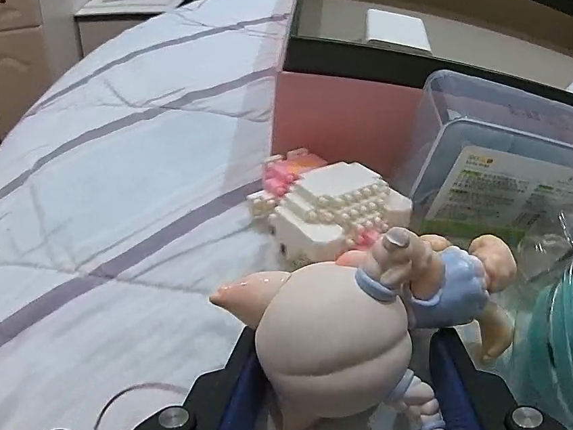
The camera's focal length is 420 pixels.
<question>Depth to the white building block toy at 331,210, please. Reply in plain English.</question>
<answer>Depth: 129mm.</answer>
